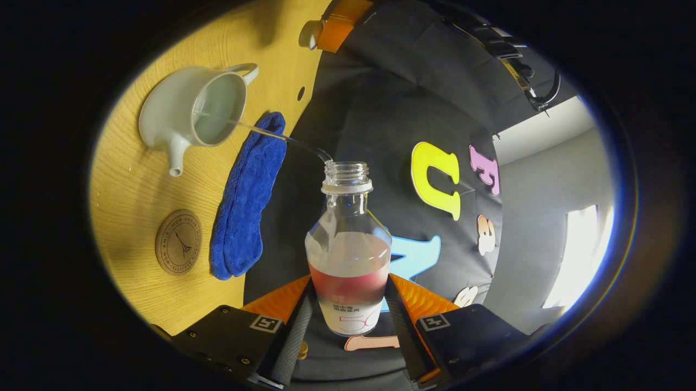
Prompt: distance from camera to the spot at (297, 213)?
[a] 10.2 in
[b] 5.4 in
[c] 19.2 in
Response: [c]

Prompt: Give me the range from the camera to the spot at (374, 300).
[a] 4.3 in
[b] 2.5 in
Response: [a]

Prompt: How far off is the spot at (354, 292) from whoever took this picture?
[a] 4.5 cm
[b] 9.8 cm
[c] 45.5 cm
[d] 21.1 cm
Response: [b]

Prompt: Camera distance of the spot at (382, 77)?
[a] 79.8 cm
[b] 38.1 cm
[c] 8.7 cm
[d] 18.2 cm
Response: [a]

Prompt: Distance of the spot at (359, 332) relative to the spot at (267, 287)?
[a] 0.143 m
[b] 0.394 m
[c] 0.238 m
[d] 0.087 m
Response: [b]

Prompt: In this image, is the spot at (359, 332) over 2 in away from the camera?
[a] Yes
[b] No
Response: [a]

